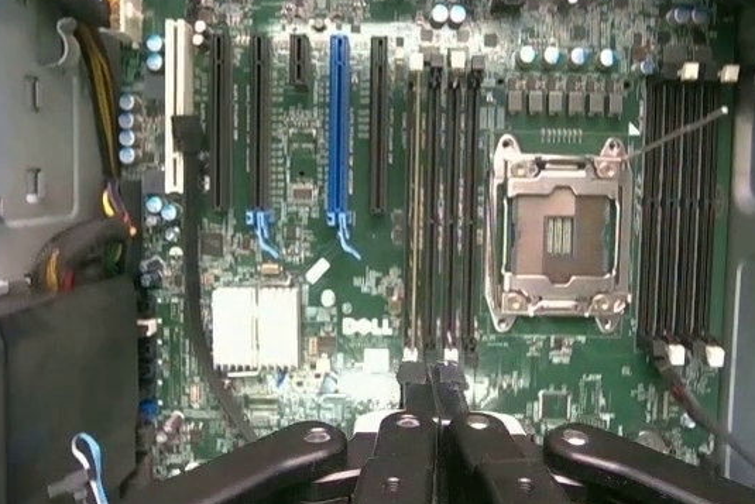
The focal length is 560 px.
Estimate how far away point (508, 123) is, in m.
0.291
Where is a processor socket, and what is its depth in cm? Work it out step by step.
Pixel: (558, 232)
Opposite edges: (556, 315), (560, 156)
Size in pixels = √((560 − 556)² + (315 − 156)²) = 159 px
Physical size ≈ 8.3 cm
Distance from the camera = focal length × physical size / size in pixels = 560 × 8.3 / 159 = 29.2 cm
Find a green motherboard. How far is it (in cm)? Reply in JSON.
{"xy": [316, 307], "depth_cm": 29.5}
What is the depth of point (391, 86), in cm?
28.9
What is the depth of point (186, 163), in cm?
27.4
